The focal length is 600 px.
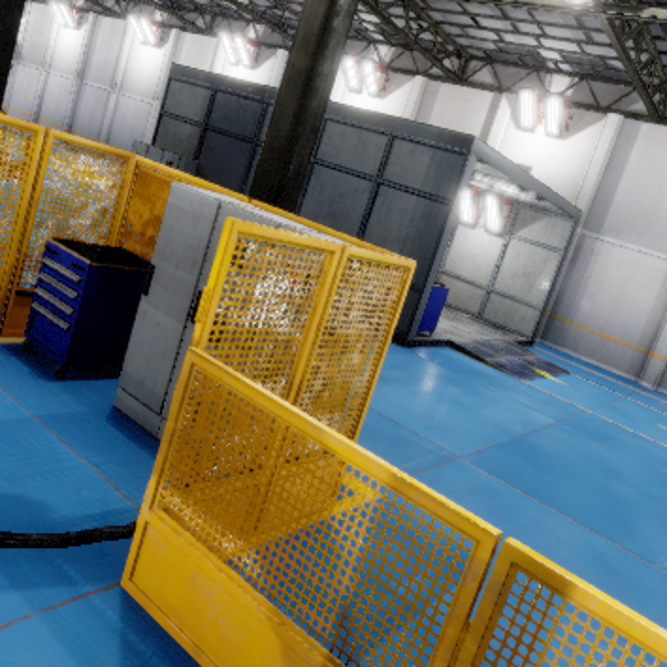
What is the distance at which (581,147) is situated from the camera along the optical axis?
1948cm

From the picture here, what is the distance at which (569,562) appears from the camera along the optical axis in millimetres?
5525

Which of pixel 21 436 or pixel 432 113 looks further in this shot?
pixel 432 113

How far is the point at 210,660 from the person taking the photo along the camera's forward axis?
3326 mm

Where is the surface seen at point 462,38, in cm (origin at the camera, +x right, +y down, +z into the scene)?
(465, -1050, 2068)

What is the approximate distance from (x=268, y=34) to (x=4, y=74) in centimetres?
1971

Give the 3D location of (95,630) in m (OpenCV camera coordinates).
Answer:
(-1.22, 1.55, 3.42)

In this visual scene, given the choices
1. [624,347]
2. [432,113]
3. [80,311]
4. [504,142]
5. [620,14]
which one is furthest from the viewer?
[432,113]

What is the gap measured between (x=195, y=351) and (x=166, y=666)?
5.33ft

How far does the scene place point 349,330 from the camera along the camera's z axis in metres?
4.58

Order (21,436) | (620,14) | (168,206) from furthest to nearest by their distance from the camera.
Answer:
(620,14)
(168,206)
(21,436)

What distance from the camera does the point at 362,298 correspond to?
4.77 m

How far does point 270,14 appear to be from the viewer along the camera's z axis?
89.4ft

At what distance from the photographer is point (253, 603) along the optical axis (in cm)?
313

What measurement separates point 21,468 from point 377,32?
2334cm

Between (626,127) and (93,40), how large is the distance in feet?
105

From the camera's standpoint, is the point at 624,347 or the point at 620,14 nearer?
the point at 620,14

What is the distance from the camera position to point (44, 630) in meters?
3.35

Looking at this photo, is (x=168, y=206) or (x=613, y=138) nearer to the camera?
(x=168, y=206)

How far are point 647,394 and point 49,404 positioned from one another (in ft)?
52.2

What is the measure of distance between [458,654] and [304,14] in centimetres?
665

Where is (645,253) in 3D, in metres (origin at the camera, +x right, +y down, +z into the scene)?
(10.08, -2.60, 18.18)

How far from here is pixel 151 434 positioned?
574 centimetres
